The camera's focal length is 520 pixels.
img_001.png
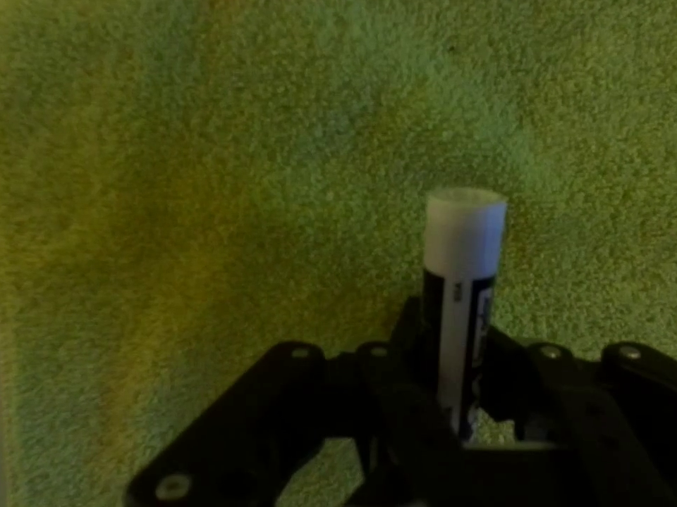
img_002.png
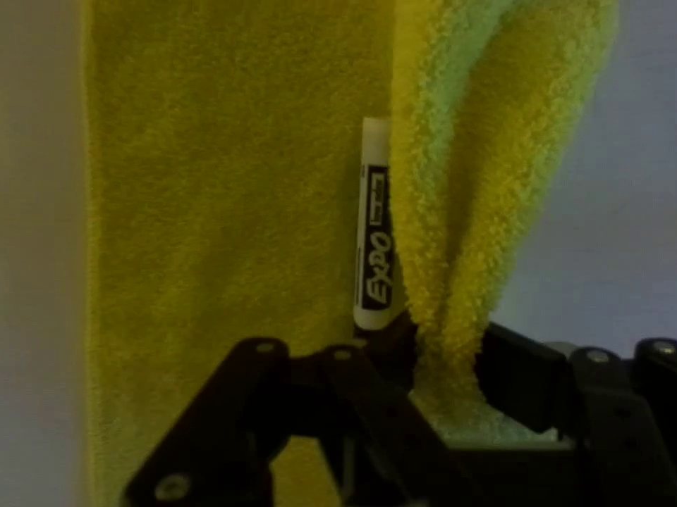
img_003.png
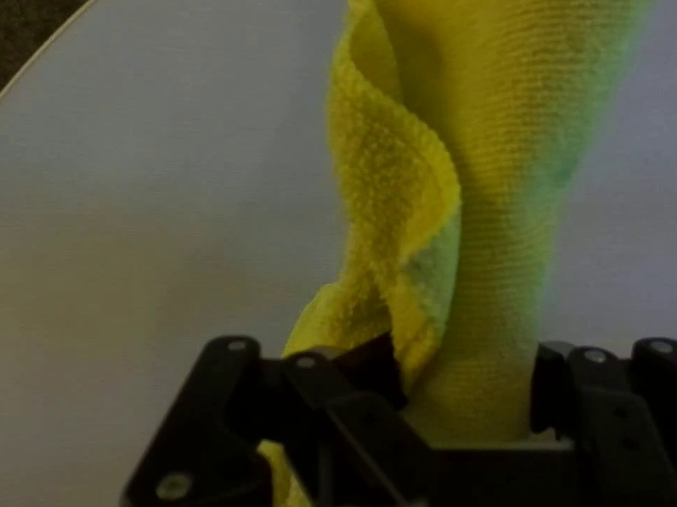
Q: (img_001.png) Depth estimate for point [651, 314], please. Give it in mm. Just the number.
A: 175
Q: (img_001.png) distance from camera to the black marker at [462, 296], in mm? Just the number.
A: 135
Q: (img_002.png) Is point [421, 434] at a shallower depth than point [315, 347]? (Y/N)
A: Y.
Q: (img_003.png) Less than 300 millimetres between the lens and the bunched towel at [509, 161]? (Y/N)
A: Y.
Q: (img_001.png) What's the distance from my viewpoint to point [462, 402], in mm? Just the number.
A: 144
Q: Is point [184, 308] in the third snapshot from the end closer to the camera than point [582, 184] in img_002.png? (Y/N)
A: Y.
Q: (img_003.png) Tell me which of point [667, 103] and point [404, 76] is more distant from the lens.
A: point [667, 103]
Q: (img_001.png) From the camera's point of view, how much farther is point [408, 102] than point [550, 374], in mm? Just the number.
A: 34
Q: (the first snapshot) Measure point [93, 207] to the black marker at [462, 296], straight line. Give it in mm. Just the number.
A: 111
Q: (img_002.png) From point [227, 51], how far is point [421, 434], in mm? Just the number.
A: 175
